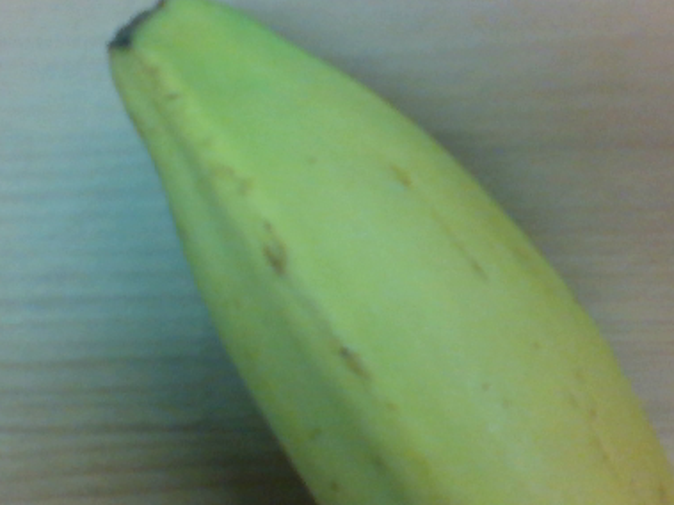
[request] What depth does the camera see point (52,43) at? Use millimetres. Format: JSON
[reply] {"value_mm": 127}
[request] What depth does the camera see point (52,80) at? Use millimetres. Format: JSON
[reply] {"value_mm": 128}
[request] What depth does the camera see point (518,20) at? Use millimetres. Format: JSON
[reply] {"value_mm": 131}
[request] What depth does the camera see point (77,70) at? Use millimetres. Format: JSON
[reply] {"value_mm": 128}
[request] What depth does the camera see point (479,29) at? Use millimetres. Format: JSON
[reply] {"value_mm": 131}
[request] What depth does the camera see point (571,95) at? Use millimetres. Format: JSON
[reply] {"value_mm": 133}
